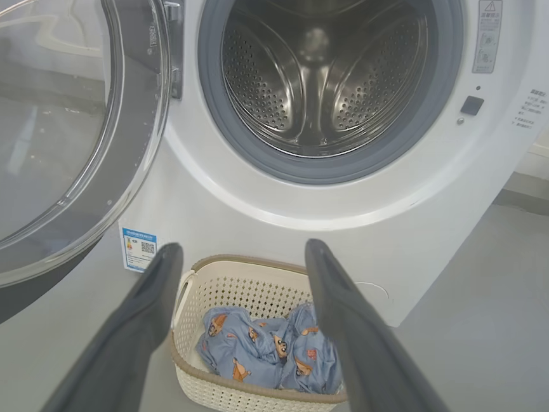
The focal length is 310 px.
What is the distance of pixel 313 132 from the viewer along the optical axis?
49.0 cm

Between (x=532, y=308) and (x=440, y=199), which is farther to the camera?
(x=532, y=308)

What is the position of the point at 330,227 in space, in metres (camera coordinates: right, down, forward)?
(0.092, 0.035, 0.527)

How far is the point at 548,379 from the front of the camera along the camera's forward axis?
65.3 centimetres

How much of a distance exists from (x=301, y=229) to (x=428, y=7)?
1.122 feet

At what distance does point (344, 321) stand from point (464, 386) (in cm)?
69.2

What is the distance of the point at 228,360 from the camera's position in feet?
1.602

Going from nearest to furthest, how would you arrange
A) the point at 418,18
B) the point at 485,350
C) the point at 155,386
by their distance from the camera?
1. the point at 418,18
2. the point at 155,386
3. the point at 485,350

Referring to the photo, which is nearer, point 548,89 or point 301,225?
point 548,89

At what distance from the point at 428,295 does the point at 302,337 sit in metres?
0.415

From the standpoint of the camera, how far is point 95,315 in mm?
558

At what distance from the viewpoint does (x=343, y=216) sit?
0.527 metres

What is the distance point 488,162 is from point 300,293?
0.360 metres

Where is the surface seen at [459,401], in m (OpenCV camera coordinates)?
(0.326, 0.345, 0.580)

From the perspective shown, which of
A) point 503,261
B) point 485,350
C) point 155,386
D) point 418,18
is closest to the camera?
point 418,18

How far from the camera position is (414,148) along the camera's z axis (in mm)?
455

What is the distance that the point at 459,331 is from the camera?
711mm

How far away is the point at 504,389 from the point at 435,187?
17.65 inches

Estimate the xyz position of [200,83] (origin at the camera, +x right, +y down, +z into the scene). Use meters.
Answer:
(-0.099, -0.165, 0.412)

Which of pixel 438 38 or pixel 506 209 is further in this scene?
pixel 506 209

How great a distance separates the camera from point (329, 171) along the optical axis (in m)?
0.483

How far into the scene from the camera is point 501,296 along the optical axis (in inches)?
32.61

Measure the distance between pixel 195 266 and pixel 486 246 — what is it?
908 mm
